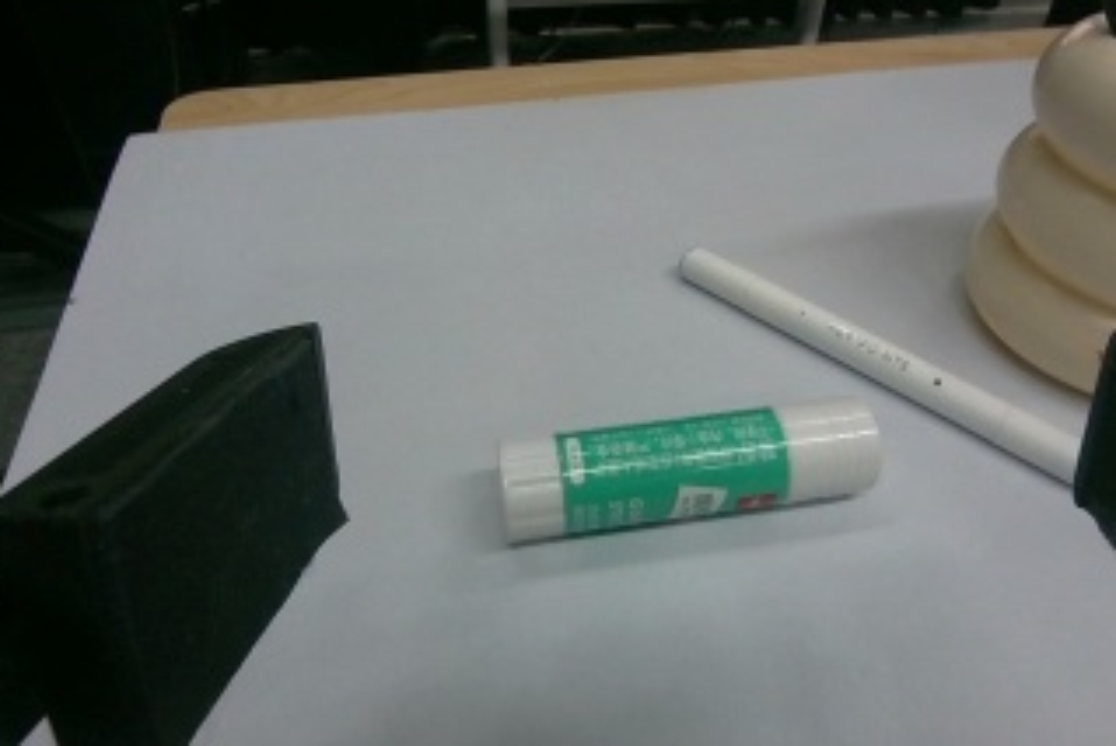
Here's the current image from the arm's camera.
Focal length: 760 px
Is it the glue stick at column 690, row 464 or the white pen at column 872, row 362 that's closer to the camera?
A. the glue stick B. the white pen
A.
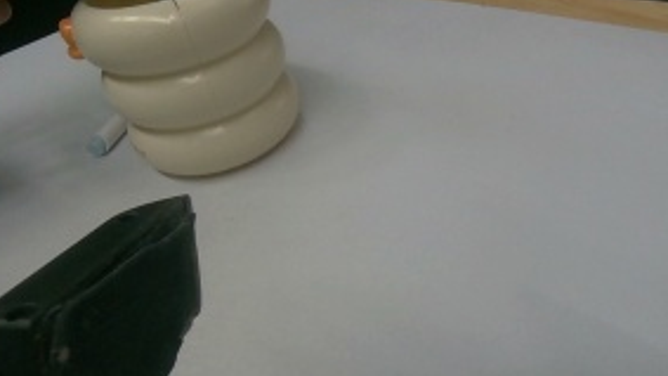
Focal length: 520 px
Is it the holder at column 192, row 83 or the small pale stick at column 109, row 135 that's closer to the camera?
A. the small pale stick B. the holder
B.
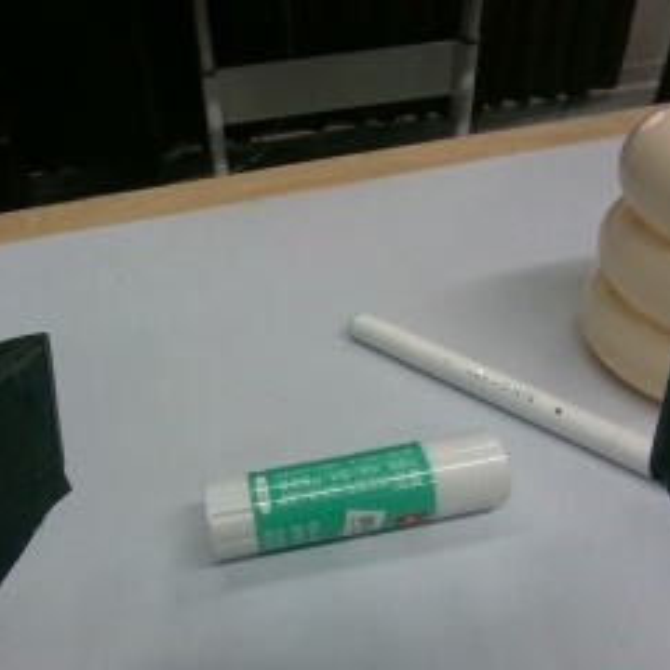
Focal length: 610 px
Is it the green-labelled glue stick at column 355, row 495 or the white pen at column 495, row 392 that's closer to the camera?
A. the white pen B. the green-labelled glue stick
B.
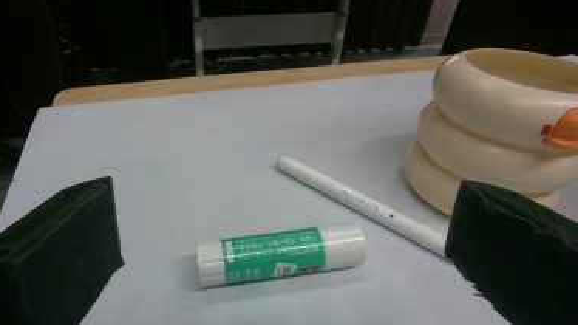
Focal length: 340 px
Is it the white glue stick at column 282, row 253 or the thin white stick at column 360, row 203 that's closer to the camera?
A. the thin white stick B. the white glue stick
B.
